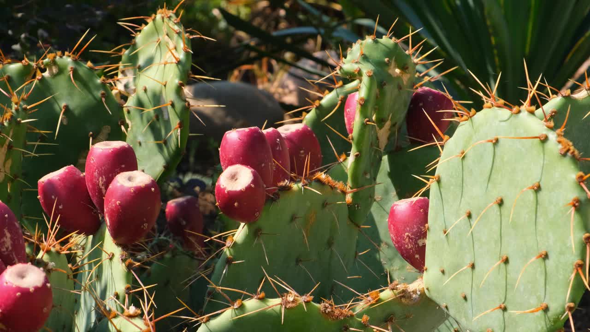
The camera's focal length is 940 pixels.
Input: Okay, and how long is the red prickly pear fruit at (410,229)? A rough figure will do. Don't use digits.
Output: six centimetres
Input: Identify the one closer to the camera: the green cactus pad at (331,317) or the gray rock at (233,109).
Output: the green cactus pad
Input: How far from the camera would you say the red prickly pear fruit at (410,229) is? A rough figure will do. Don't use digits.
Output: eighty-one centimetres
